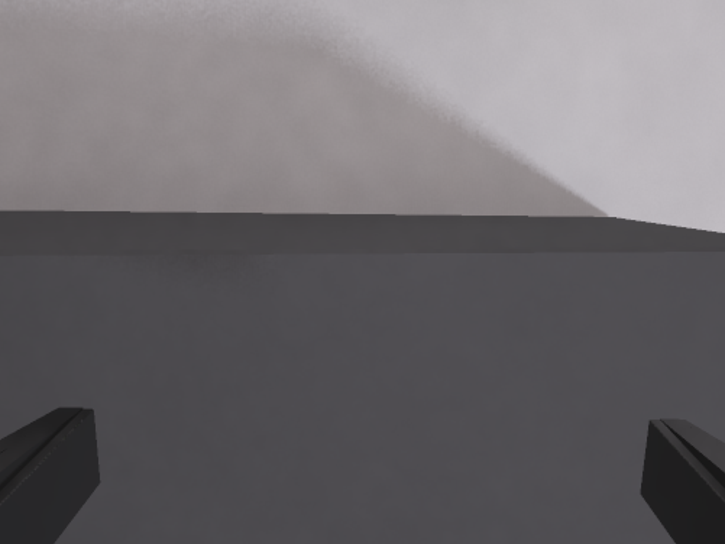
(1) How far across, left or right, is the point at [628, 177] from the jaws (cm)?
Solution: 9.1 right
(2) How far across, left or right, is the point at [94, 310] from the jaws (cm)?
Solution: 4.7 left
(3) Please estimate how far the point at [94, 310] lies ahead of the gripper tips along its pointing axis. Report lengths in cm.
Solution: 1.7
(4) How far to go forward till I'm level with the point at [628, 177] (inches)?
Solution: 5.4
